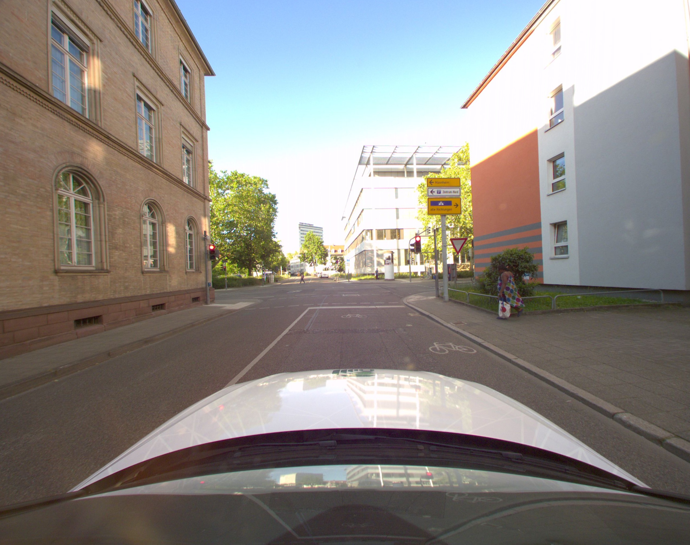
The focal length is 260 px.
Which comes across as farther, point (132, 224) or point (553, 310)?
point (132, 224)

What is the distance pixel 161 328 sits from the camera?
7972mm

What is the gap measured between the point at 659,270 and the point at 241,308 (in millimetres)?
15782

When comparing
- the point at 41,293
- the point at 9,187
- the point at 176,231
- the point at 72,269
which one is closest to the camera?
the point at 9,187

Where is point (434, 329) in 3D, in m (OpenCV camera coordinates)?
(2.30, 1.55, 6.98)

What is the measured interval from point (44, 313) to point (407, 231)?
46.4 m

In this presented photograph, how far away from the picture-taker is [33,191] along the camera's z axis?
5910 millimetres

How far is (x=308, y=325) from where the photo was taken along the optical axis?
7.57 metres

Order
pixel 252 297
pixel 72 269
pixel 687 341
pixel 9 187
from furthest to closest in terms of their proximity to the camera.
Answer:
pixel 252 297, pixel 72 269, pixel 9 187, pixel 687 341

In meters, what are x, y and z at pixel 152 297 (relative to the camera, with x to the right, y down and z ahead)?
(-7.45, 0.99, 9.74)

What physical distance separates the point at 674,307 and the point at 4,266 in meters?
16.4

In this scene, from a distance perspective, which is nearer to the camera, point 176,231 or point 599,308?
point 599,308

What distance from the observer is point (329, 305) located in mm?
11890

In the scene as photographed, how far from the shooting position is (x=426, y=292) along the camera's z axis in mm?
17136

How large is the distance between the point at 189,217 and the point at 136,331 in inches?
288

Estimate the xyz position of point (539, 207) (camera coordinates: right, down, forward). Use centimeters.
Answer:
(875, -288, 1187)

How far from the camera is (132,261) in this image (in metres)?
8.89

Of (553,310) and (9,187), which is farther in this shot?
(553,310)

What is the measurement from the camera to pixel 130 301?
28.5ft

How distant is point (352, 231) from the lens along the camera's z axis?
66.3 metres

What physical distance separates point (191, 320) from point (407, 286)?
17153 mm

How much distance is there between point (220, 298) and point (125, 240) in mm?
10583

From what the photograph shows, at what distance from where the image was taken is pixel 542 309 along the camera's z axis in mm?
7566
